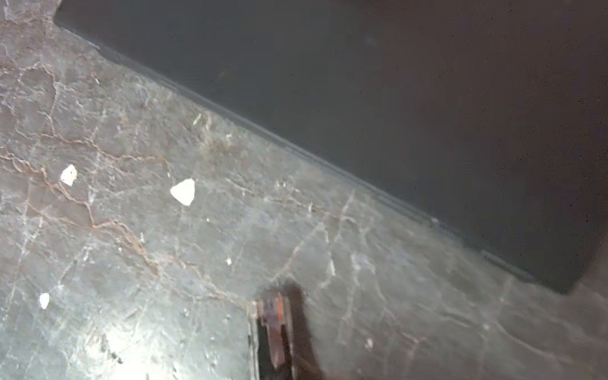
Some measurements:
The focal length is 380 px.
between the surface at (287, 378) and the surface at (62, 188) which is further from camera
the surface at (62, 188)
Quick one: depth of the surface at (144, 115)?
approx. 0.135 meters
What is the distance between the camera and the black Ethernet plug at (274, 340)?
approx. 0.108 meters
